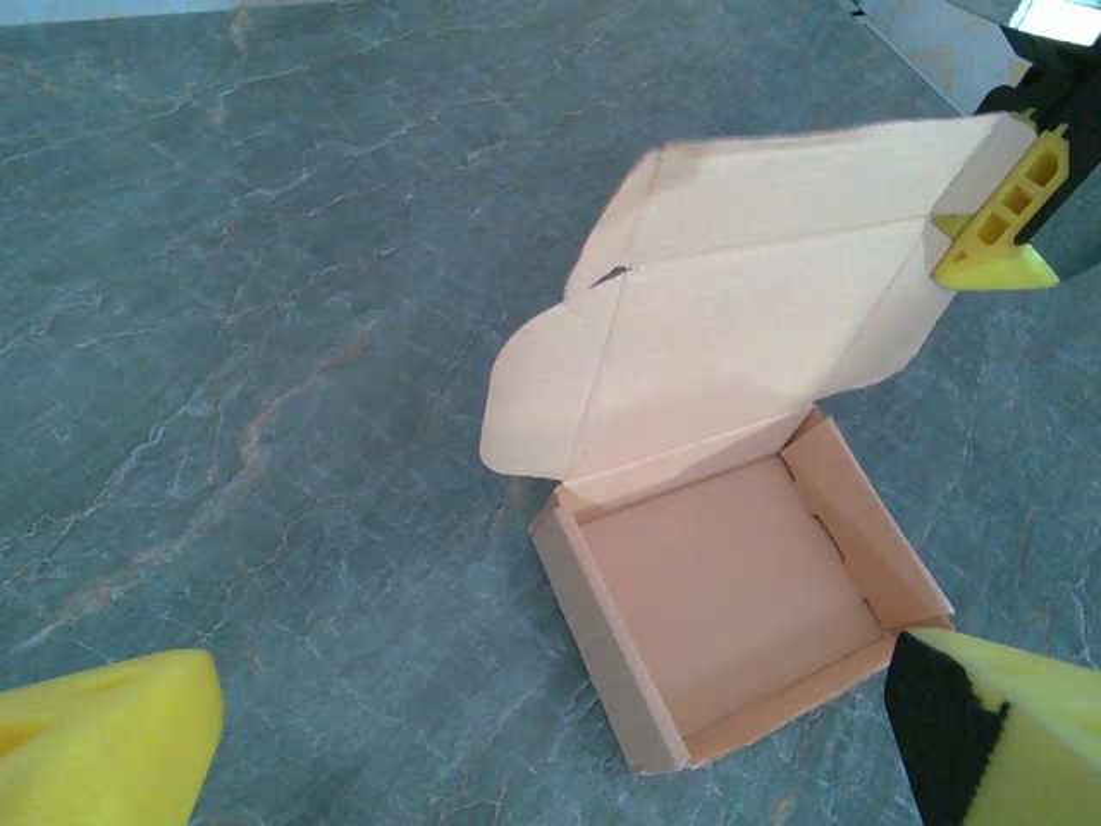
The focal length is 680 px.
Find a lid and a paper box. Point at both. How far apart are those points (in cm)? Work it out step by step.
Lid: pixel (750, 283), depth ~ 21.7 cm
Paper box: pixel (735, 577), depth ~ 31.0 cm
Difference in the image plane ~ 11.9 cm
Depth difference = 31.0 - 21.7 = 9.3 cm
Total distance = sqrt(difference in the image plane**2 + depth difference**2) = sqrt(11.9**2 + 9.3**2) = 15.1 cm
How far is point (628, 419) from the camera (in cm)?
25.1
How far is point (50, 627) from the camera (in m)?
0.23
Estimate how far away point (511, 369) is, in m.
0.20
